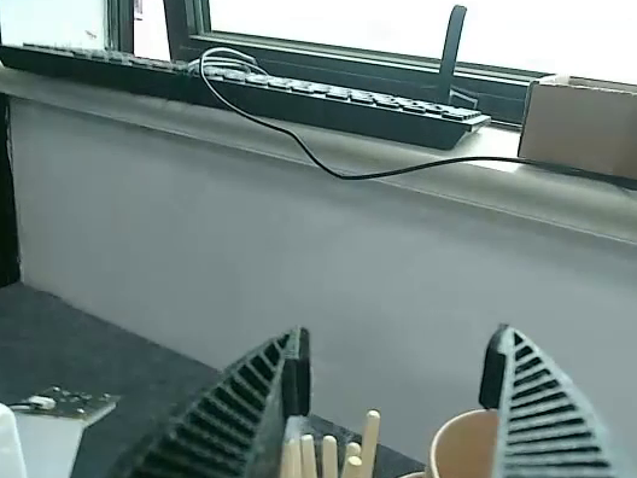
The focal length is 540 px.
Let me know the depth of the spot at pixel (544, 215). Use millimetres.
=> about 364mm
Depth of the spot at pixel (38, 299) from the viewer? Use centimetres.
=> about 75.3cm
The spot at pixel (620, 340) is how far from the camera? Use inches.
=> about 14.2in
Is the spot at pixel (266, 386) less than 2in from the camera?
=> no
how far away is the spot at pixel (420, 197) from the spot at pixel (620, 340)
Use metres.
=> about 0.176m
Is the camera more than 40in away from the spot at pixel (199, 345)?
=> no
